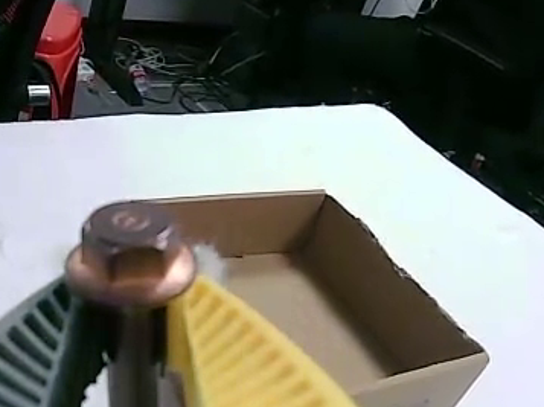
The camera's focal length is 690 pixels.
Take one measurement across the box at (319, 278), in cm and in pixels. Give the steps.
True size ≈ 16.3 cm
Edges: (232, 197), (455, 404)
Size in the image = sqrt((455 - 232)^2 + (404 - 197)^2) = 304 px
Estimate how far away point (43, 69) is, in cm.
80.9
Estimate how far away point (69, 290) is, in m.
0.114
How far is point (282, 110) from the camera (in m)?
0.679
